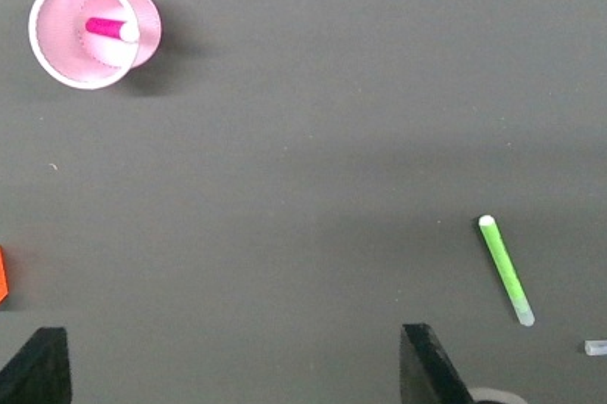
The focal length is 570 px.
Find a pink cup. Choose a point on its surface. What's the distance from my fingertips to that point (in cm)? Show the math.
Where the fingertips would meet: pixel (236, 362), depth ≈ 16.4 cm
Pink cup: pixel (93, 28), depth ≈ 49.3 cm
Ahead = object depth − fingertip depth = 49.3 − 16.4 = 32.9 cm
Right of the fingertips ≈ -14.5 cm
Down from the fingertips ≈ -16.4 cm
Distance = √(ahead² + right² + down²) = √(32.9² + (-14.5)² + (-16.4)²) = 39.5 cm
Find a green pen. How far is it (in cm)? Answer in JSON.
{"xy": [489, 227], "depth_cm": 57.2}
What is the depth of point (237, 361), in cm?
63.9
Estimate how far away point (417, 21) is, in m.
0.54
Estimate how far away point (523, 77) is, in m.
0.55
